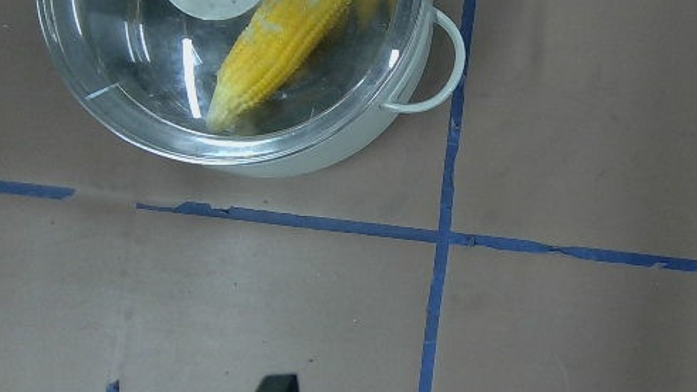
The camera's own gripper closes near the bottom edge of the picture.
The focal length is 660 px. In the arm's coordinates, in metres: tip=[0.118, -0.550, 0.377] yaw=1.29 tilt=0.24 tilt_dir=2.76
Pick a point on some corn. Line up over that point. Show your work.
Corn: at (304, 4)
Where the gripper would land: (454, 276)
Offset right in the image ≈ -0.101 m
Offset up in the image ≈ 0.192 m
Image right, in the arm's axes = (cos(yaw), sin(yaw)) = (cos(1.29), sin(1.29)) = (0.277, 0.961)
Image up, in the arm's axes = (-sin(yaw), cos(yaw)) = (-0.961, 0.277)
Move = offset right × image right + offset up × image up = -0.101 × (0.277, 0.961) + 0.192 × (-0.961, 0.277) = (-0.212, -0.044) m
Target = tip + move = (0.118, -0.550) + (-0.212, -0.044) = (-0.094, -0.594) m
Length of the move = √((-0.212)² + (-0.044)²) = 0.217 m
Lined up before moving (within 0.02 m)? 0.217 ≥ 0.02, so no
